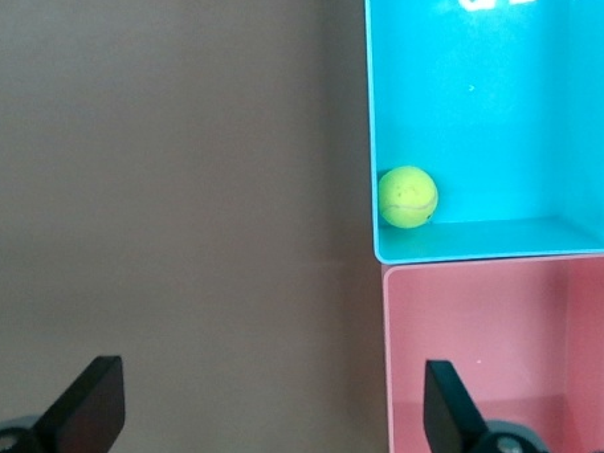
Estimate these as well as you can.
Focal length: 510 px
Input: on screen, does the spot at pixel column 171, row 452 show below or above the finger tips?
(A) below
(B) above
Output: A
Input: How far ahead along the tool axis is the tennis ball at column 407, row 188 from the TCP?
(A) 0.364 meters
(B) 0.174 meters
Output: A
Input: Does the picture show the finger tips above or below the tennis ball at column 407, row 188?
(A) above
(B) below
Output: B
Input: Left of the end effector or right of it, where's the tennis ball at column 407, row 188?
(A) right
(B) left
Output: A
